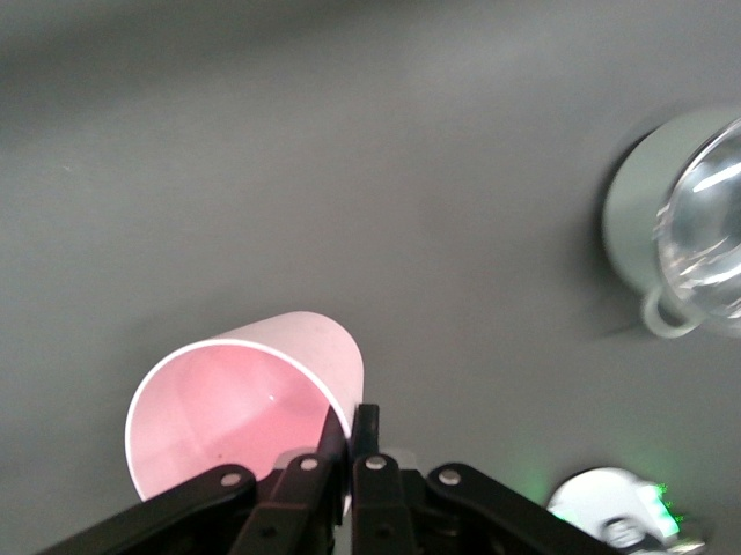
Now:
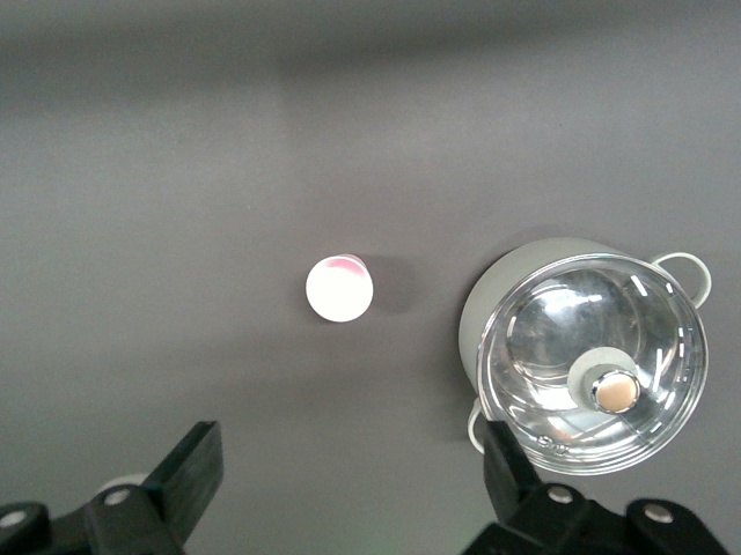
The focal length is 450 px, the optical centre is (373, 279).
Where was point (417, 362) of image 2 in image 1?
[558, 267]
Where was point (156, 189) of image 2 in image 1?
[274, 141]
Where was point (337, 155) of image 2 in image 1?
[455, 70]
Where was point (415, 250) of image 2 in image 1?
[544, 154]
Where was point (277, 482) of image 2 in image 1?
[435, 410]
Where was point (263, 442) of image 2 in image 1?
[417, 374]
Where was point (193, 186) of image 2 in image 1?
[312, 131]
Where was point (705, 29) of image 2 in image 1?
out of view
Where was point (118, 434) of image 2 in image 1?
hidden
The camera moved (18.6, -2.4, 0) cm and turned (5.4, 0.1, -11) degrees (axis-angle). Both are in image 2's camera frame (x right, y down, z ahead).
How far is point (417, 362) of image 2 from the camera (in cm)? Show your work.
Same point in image 1: (558, 267)
Lens distortion: small
Without the rotation = (558, 267) rotated by (-5.4, -0.1, 11) degrees = (553, 345)
Disparity in x = 553 − 417 = 136 px
Pixels from centre = 553 − 373 = 180 px
Depth = (focal length × move right − pixels from centre × move ahead) ÷ disparity = (450 × 18.6 − 180 × 0) ÷ 136 = (8370 − 0) ÷ 136 = 8370 ÷ 136 = 61.5 cm
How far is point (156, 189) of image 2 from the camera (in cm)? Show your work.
Same point in image 1: (274, 141)
Lens distortion: small
Without the rotation = (274, 141) rotated by (-5.4, -0.1, 11) degrees = (299, 170)
Disparity in x = 299 − 156 = 143 px
Pixels from centre = 299 − 373 = -74 px
Depth = (focal length × move right − pixels from centre × move ahead) ÷ disparity = (450 × 18.6 − (-74) × 0) ÷ 143 = (8370 − 0) ÷ 143 = 8370 ÷ 143 = 58.5 cm
